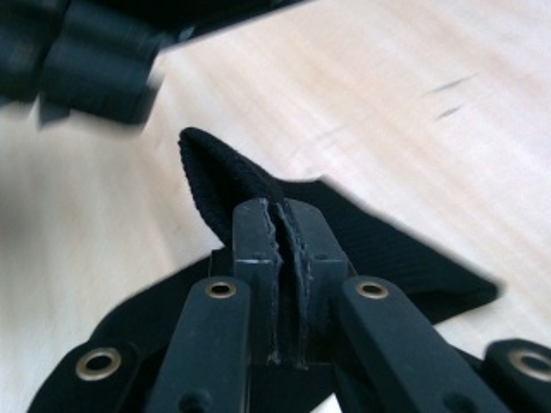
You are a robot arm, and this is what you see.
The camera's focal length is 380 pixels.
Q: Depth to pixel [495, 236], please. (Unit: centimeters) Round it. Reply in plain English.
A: In camera coordinates, pixel [495, 236] has a depth of 19 cm.
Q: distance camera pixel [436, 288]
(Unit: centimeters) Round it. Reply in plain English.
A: Pixel [436, 288] appears at a camera distance of 17 cm.
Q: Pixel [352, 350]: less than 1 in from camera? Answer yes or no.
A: no
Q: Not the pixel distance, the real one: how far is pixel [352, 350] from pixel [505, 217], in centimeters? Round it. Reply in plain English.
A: The distance from pixel [352, 350] to pixel [505, 217] is 17 cm.
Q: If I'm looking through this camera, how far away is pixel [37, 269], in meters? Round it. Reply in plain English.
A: In camera coordinates, pixel [37, 269] has a depth of 0.18 m.
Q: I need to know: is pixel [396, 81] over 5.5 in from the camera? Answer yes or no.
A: yes
